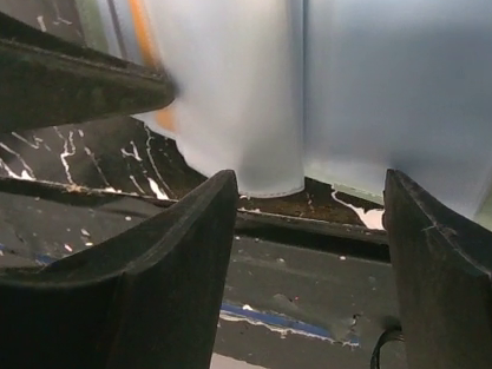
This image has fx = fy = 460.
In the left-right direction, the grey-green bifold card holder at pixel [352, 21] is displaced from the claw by 1.1 cm to the right.
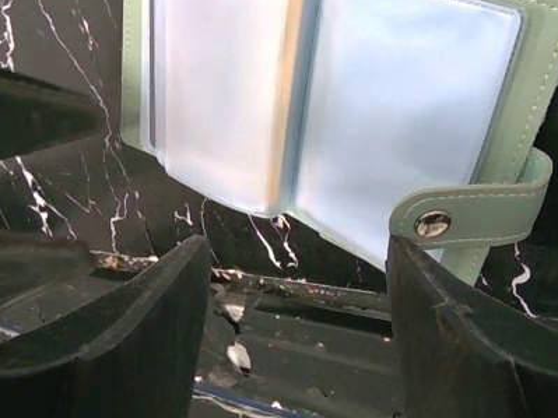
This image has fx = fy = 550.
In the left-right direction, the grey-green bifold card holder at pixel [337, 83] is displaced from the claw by 1.2 cm to the right.
